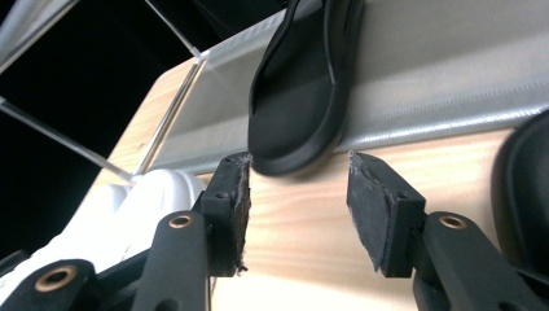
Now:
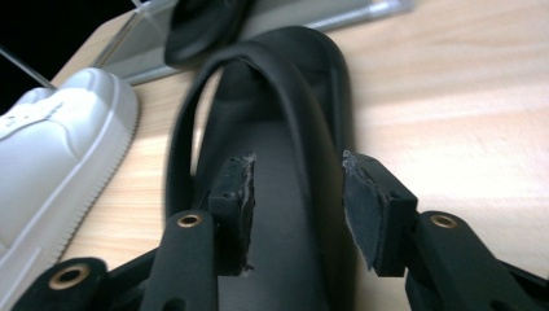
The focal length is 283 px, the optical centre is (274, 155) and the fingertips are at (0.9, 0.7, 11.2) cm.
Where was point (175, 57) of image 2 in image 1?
[272, 168]
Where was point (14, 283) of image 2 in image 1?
out of view
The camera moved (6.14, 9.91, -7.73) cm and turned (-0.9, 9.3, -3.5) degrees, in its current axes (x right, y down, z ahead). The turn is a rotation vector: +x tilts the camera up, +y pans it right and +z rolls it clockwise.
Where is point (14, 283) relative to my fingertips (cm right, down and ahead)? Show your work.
Same point in image 1: out of view, so can't triangulate
Depth ≈ 20.6 cm
Right of the camera = (x - centre x) · depth / focal length = (14 - 274) · 20.6 / 283 = -18.9 cm
Down from the camera = (y - centre y) · depth / focal length = (283 - 155) · 20.6 / 283 = 9.3 cm
From the fingertips = (right, down, depth) - fingertips = (-18.9, 9.3, 20.6) - (0.9, 0.7, 11.2) = (-19.8, 8.6, 9.4) cm
Between the fingers? no
